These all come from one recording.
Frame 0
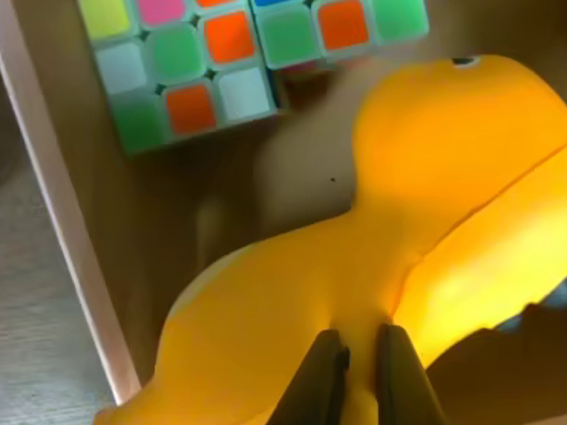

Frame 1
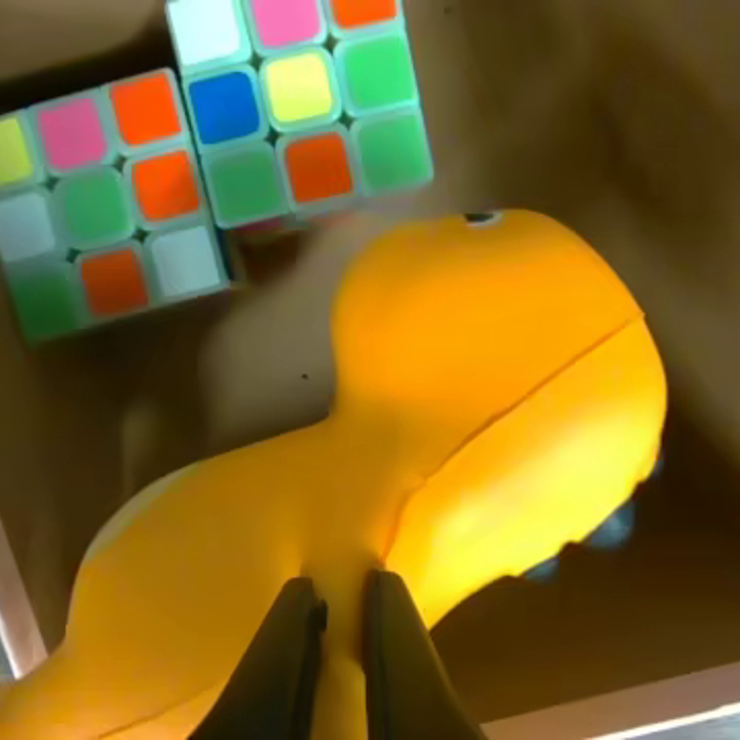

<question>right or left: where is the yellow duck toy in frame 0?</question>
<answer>right</answer>
